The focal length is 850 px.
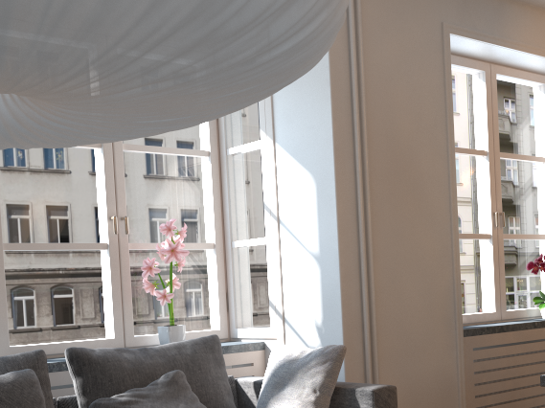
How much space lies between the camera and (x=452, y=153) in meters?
4.87

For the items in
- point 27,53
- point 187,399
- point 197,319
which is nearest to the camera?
point 27,53

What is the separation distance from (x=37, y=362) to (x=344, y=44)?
7.13ft

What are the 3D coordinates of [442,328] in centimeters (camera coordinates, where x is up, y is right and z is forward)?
(-69, 95, 468)

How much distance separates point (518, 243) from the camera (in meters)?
50.9

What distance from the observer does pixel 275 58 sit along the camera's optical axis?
165 cm

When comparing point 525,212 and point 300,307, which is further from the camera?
point 525,212

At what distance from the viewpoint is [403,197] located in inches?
180

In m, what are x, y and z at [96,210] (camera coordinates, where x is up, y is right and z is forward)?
(-0.42, -10.91, 53.14)

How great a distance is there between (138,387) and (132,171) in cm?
5089

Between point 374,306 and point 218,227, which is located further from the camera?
point 218,227

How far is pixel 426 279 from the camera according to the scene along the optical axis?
464 centimetres

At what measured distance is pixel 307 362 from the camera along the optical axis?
12.0 feet

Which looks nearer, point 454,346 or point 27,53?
point 27,53

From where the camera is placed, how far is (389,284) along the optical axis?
4.44 m

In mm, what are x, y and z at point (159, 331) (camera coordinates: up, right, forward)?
(-677, -603, 4475)

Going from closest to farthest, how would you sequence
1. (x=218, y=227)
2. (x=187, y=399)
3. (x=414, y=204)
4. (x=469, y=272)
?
1. (x=187, y=399)
2. (x=414, y=204)
3. (x=218, y=227)
4. (x=469, y=272)

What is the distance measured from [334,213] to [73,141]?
2.39 m

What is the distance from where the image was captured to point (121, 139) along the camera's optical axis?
2080 millimetres

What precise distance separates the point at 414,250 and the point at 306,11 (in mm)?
3206

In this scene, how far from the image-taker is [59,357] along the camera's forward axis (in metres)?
4.21

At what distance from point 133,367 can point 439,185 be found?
2045mm

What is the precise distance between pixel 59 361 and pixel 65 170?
50724 mm
